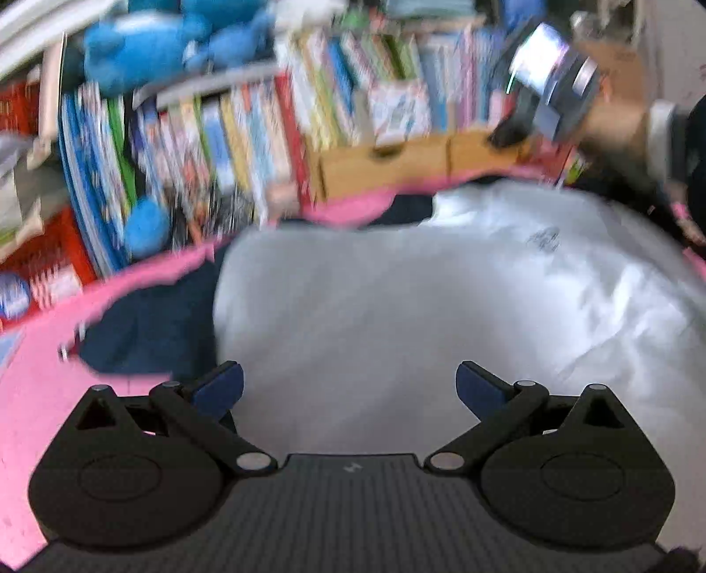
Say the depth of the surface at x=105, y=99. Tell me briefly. Looks like 29.8 cm.
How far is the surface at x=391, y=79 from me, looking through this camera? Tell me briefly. 51.5 cm or so.
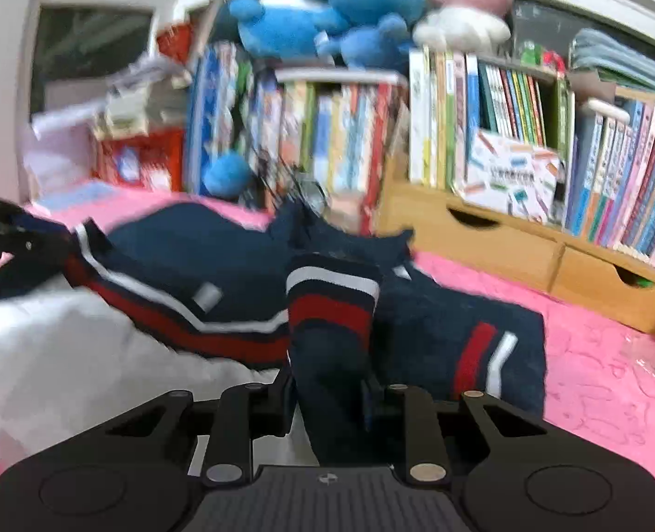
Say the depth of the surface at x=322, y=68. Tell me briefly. Looks like 46.9 cm.
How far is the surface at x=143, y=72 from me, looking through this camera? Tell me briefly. 51.5 cm or so.
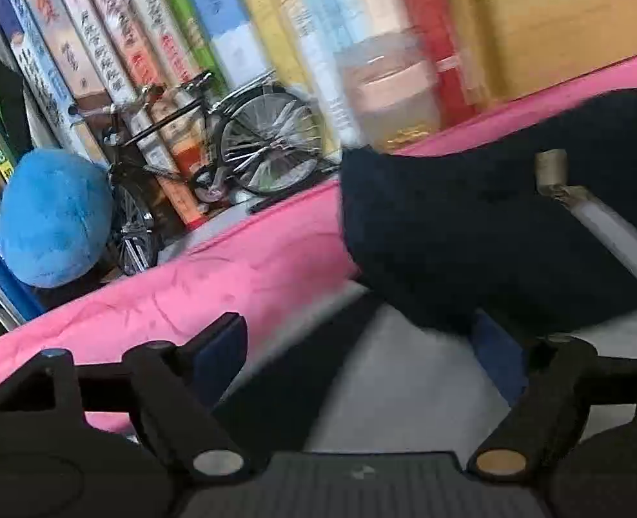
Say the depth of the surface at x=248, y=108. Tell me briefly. Looks like 27.7 cm.
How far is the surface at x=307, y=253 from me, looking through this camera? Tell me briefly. 22.4 cm or so.
